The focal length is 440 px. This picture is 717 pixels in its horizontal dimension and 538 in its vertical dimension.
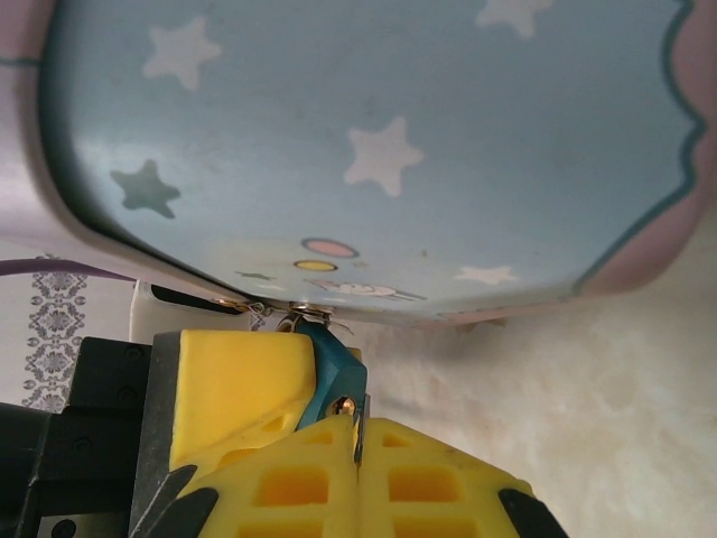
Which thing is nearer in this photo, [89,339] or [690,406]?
[690,406]

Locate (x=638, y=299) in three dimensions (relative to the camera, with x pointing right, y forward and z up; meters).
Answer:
(0.076, 0.119, -0.007)

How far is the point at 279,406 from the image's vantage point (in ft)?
0.332

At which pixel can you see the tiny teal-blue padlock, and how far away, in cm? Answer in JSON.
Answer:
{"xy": [334, 368], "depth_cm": 10.3}

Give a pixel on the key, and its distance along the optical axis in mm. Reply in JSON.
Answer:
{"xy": [359, 432], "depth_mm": 83}

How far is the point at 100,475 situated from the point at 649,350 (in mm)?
164

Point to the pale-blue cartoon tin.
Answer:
(370, 146)

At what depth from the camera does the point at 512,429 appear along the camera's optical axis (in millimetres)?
168

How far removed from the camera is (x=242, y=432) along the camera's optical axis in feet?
0.335

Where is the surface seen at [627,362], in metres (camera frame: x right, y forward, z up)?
(0.075, 0.121, -0.025)

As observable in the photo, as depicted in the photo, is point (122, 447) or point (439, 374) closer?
point (122, 447)

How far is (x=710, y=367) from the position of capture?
0.330 feet

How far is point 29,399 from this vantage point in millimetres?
616

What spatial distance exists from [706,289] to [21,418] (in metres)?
0.248

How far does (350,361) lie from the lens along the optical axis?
0.109 meters

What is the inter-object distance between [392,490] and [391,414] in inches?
8.82

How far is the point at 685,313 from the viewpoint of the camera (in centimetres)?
10.6

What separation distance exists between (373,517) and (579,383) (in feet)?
0.342

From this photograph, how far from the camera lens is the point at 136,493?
0.394ft
